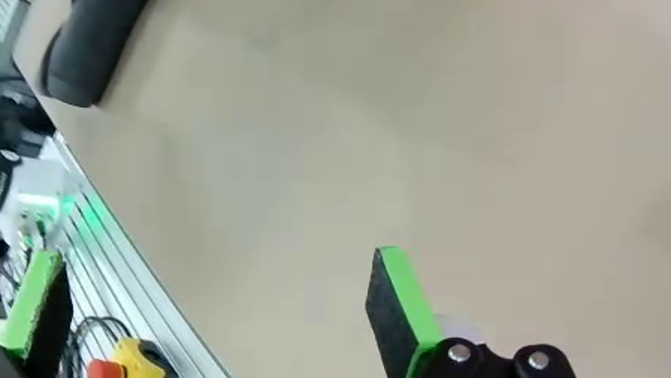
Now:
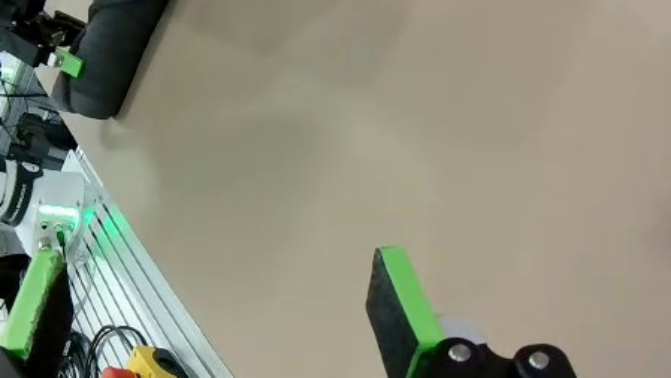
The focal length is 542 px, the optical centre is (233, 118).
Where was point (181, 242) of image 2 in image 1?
[172, 238]
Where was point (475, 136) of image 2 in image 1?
[472, 144]
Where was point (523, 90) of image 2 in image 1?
[520, 101]
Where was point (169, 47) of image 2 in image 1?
[156, 39]
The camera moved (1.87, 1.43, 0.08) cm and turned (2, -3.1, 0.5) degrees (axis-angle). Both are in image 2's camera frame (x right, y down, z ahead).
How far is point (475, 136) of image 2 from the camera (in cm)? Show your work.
Match in image 1: (472, 144)
Lens distortion: too large to triangulate
Depth ≈ 29.1 cm
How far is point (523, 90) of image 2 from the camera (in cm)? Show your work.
Match in image 1: (520, 101)
Lens distortion: too large to triangulate
Depth ≈ 27.3 cm
